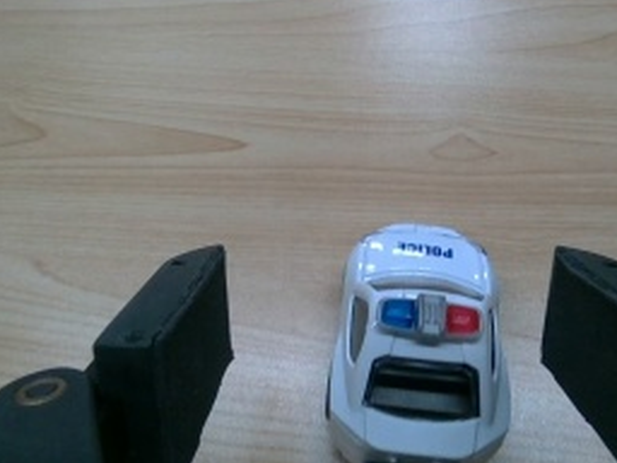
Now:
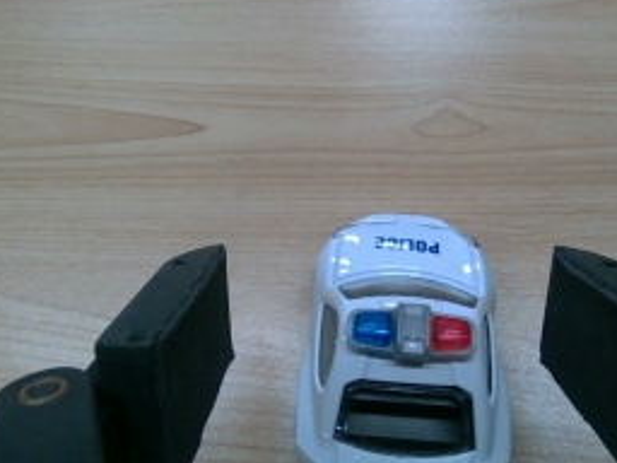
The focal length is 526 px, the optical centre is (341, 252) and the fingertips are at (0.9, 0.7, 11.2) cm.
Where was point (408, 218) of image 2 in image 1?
[426, 227]
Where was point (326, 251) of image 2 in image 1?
[355, 254]
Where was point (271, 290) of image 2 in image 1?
[303, 287]
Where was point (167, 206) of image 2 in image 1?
[213, 212]
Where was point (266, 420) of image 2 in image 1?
[298, 398]
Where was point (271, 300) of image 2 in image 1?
[303, 296]
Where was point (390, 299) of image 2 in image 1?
[411, 291]
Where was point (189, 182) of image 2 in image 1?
[232, 192]
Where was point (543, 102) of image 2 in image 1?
[545, 132]
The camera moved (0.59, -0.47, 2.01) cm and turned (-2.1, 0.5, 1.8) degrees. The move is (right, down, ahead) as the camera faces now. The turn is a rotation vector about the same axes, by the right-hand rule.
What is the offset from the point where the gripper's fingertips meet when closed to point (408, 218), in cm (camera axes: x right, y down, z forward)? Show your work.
Match in image 1: (426, 227)
Lens distortion: small
With the camera's turn undone = (426, 227) rotated by (2.1, -0.5, -1.8) degrees = (420, 205)
Shift in y = 205 − 218 = -13 px
Pixels from centre = 205 − 252 = -47 px
Depth = (focal length × move down − pixels from centre × move ahead) ÷ shift = (526 × (-0.47) − (-47) × 2.01) ÷ (-13) = (-247.22 − (-94.47)) ÷ (-13) = -152.75 ÷ (-13) = 11.8 cm
Right of the camera = (x − centre x) × depth ÷ focal length = (408 − 341) × 11.8 ÷ 526 = 1.5 cm
Down from the camera = (y − centre y) × depth ÷ focal length = (218 − 252) × 11.8 ÷ 526 = -0.8 cm
Offset = (right, down, depth) − fingertips = (1.5, -0.8, 11.8) − (0.9, 0.7, 11.2) = (0.6, -1.5, 0.6) cm
Would the fingertips close on that exact spot? maybe
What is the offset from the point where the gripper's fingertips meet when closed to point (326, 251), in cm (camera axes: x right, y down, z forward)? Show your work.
Match in image 1: (355, 254)
Lens distortion: small
With the camera's turn undone = (355, 254) rotated by (2.1, -0.5, -1.8) degrees = (350, 234)
Shift in x = 350 − 326 = 24 px
Pixels from centre = 350 − 341 = 9 px
Depth = (focal length × move right − pixels from centre × move ahead) ÷ shift = (526 × 0.59 − 9 × 2.01) ÷ 24 = (310.34 − 18.09) ÷ 24 = 292.25 ÷ 24 = 12.2 cm
Right of the camera = (x − centre x) × depth ÷ focal length = (326 − 341) × 12.2 ÷ 526 = -0.3 cm
Down from the camera = (y − centre y) × depth ÷ focal length = (251 − 252) × 12.2 ÷ 526 = 0.0 cm
Offset = (right, down, depth) − fingertips = (-0.3, 0.0, 12.2) − (0.9, 0.7, 11.2) = (-1.2, -0.7, 1.0) cm
Would the fingertips close on that exact spot? maybe
